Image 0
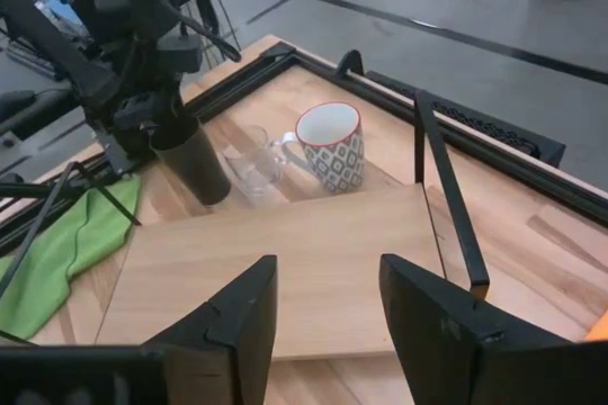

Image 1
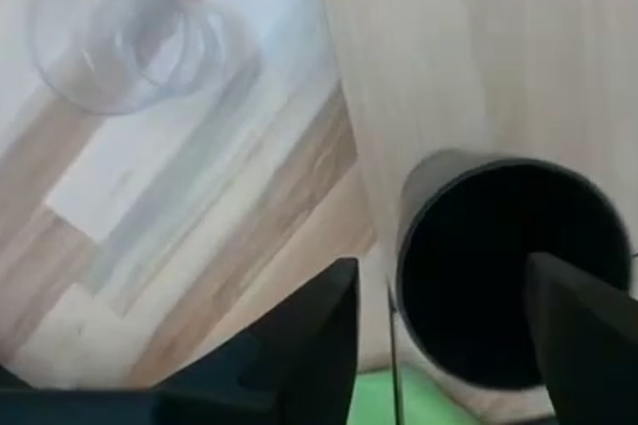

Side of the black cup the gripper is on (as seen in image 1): left
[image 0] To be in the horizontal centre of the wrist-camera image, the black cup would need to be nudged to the right.
